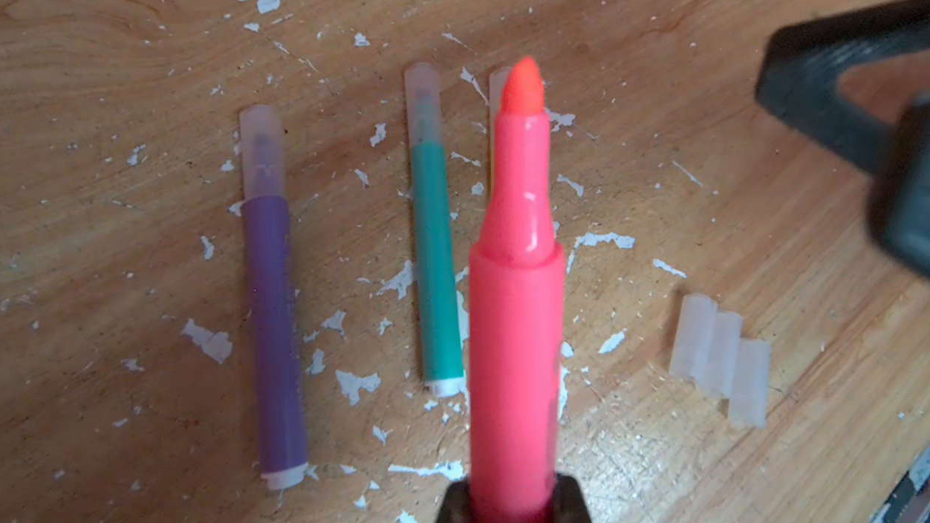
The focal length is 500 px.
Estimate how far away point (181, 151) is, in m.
0.201
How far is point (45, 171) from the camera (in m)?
0.186
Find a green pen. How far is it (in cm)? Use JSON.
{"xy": [436, 255], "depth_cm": 20.6}
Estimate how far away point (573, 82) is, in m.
0.260
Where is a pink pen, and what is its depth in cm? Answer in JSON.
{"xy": [515, 287], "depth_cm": 7.2}
